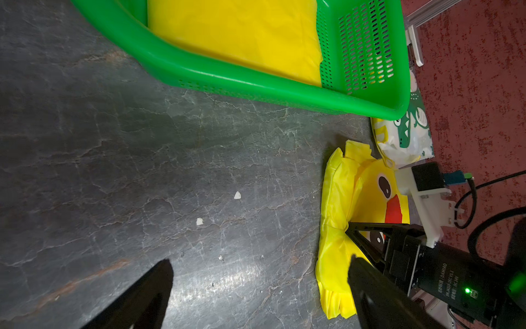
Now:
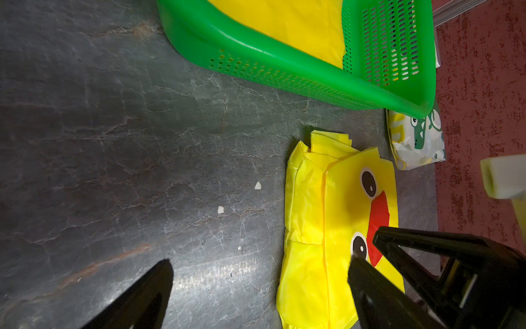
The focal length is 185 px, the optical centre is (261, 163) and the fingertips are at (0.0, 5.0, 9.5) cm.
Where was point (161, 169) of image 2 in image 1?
[137, 186]
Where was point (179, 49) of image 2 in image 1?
[150, 72]
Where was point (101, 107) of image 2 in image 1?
[75, 132]
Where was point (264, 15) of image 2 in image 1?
[234, 32]
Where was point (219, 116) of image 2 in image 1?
[194, 131]
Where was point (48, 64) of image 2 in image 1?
[22, 96]
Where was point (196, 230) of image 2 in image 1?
[175, 243]
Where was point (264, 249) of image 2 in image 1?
[246, 257]
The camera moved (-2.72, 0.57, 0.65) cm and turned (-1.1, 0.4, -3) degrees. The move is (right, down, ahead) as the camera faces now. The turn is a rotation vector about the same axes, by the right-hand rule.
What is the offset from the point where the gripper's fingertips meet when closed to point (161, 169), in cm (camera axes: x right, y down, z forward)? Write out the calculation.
In image 1: (137, 186)
Lens distortion: small
Corrected for the turn = (137, 186) rotated by (1.1, -0.4, 3) degrees = (134, 176)
Disparity in x = 134 - 161 = -27 px
Pixels from centre = 134 - 261 = -127 px
Depth = (focal length · move right - pixels from centre · move ahead) / disparity = (185 · (-2.72) - (-127) · 0.65) / (-27) = (-503.2 - (-82.55)) / (-27) = -420.65 / (-27) = 15.6 cm
Right of the camera = (x - centre x) · depth / focal length = (161 - 261) · 15.6 / 185 = -8.4 cm
Down from the camera = (y - centre y) · depth / focal length = (169 - 163) · 15.6 / 185 = 0.5 cm
Offset = (right, down, depth) - fingertips = (-8.4, 0.5, 15.6) - (0.0, 5.0, 9.5) = (-8.4, -4.5, 6.1) cm
Would the fingertips close on that exact spot? no
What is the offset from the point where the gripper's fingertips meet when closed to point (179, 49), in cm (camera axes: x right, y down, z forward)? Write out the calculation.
In image 1: (150, 72)
Lens distortion: small
Corrected for the turn = (150, 72) rotated by (1.1, -0.4, 3) degrees = (152, 61)
Disparity in x = 152 - 179 = -27 px
Pixels from centre = 152 - 261 = -109 px
Depth = (focal length · move right - pixels from centre · move ahead) / disparity = (185 · (-2.72) - (-109) · 0.65) / (-27) = (-503.2 - (-70.85)) / (-27) = -432.35 / (-27) = 16.0 cm
Right of the camera ≈ -7.1 cm
Down from the camera ≈ -9.3 cm
Offset = (right, down, depth) - fingertips = (-7.1, -9.3, 16.0) - (0.0, 5.0, 9.5) = (-7.1, -14.3, 6.5) cm
Would the fingertips close on that exact spot? no
